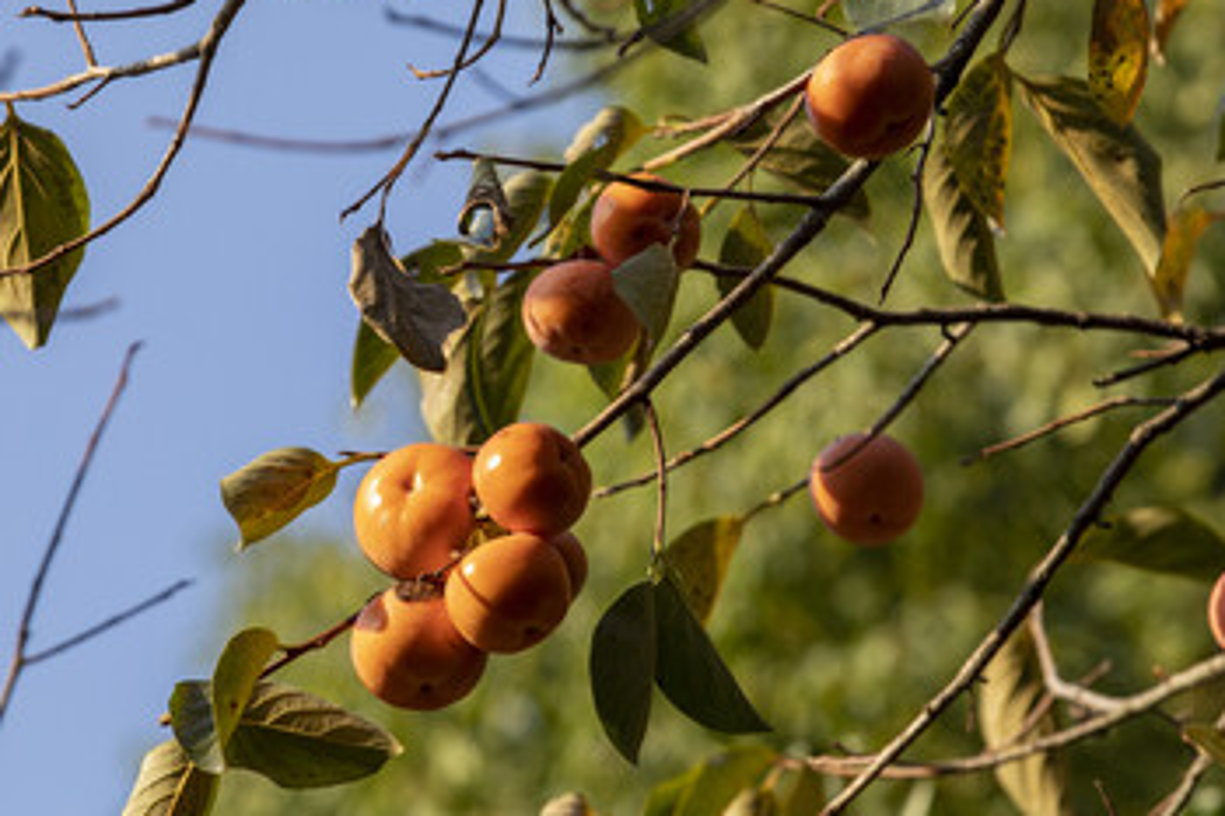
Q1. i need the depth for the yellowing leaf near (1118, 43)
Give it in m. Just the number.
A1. 1.49

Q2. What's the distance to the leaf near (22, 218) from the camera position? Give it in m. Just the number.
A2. 1.34

